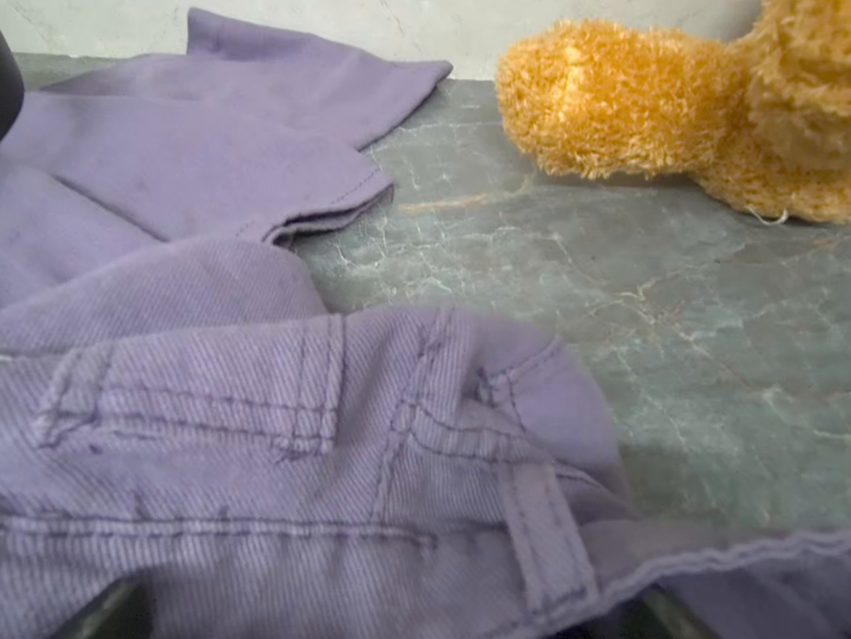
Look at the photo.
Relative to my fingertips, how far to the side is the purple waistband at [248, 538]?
left 3.0 cm
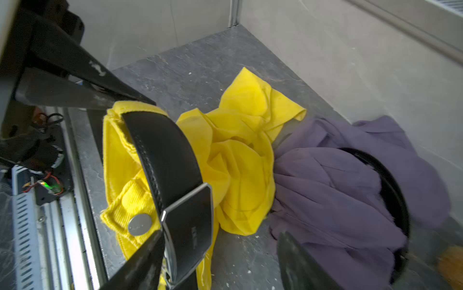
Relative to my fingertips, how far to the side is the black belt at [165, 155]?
left 4.0 cm
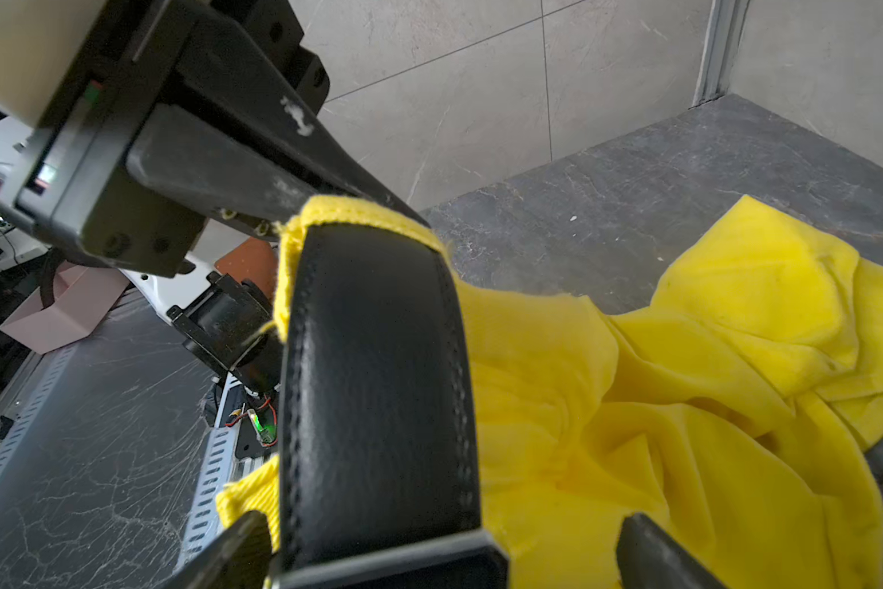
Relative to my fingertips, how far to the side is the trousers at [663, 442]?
right 14.0 cm
